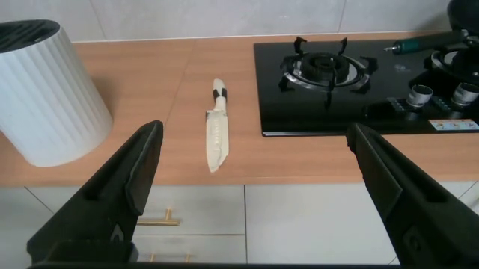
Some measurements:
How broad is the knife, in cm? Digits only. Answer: 4.0
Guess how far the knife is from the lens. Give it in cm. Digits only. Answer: 43.6
